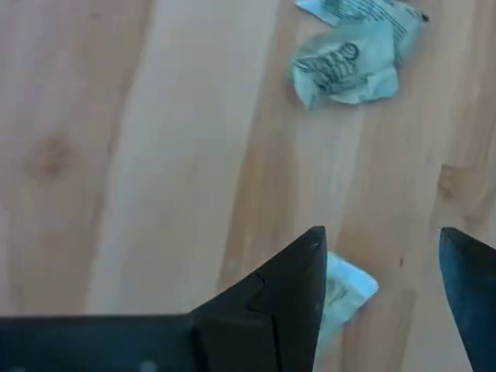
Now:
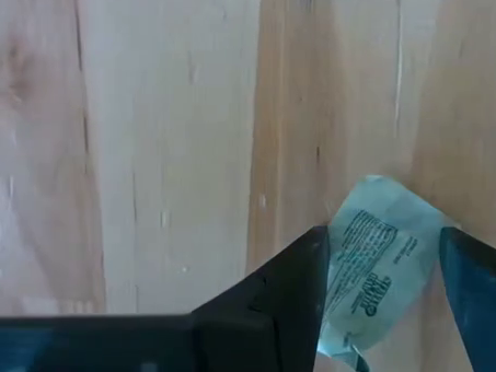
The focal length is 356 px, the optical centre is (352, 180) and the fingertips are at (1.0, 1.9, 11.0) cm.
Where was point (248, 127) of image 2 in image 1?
[228, 210]
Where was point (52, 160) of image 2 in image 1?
[63, 222]
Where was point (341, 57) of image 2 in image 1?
[297, 170]
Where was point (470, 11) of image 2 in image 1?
[375, 150]
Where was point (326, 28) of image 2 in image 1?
[289, 152]
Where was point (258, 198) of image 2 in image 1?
[229, 260]
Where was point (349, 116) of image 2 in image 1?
[299, 208]
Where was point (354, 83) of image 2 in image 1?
[304, 187]
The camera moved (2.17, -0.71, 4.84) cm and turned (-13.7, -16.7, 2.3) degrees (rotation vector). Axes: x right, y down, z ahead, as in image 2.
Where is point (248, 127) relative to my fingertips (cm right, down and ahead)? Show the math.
In image 1: (228, 210)
Lens distortion: small
With the camera's turn undone = (228, 210) rotated by (13.7, 16.7, -2.3) degrees = (336, 127)
Shift in x = 336 - 248 = 88 px
Pixels from centre = 336 - 352 = -16 px
Depth = (focal length * move right - pixels from centre * move ahead) / shift = (356 * 2.17 - (-16) * 4.84) / 88 = (772.52 - (-77.44)) / 88 = 849.96 / 88 = 9.7 cm
Right of the camera = (x - centre x) * depth / focal length = (248 - 352) * 9.7 / 356 = -2.8 cm
Down from the camera = (y - centre y) * depth / focal length = (127 - 180) * 9.7 / 356 = -1.4 cm
Offset = (right, down, depth) - fingertips = (-2.8, -1.4, 9.7) - (1.0, 1.9, 11.0) = (-3.8, -3.3, -1.3) cm
If I closed now, would that point be between the fingertips? no
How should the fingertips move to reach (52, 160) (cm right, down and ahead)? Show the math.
In image 1: (63, 222)
Lens distortion: small
With the camera's turn undone = (63, 222) rotated by (13.7, 16.7, -2.3) degrees = (206, 144)
Shift in x = 206 - 52 = 154 px
Pixels from centre = 206 - 352 = -146 px
Depth = (focal length * move right - pixels from centre * move ahead) / shift = (356 * 2.17 - (-146) * 4.84) / 154 = (772.52 - (-706.64)) / 154 = 1479.16 / 154 = 9.6 cm
Right of the camera = (x - centre x) * depth / focal length = (52 - 352) * 9.6 / 356 = -8.1 cm
Down from the camera = (y - centre y) * depth / focal length = (160 - 180) * 9.6 / 356 = -0.5 cm
Offset = (right, down, depth) - fingertips = (-8.1, -0.5, 9.6) - (1.0, 1.9, 11.0) = (-9.1, -2.4, -1.4) cm
If I closed now, would that point be between the fingertips? no
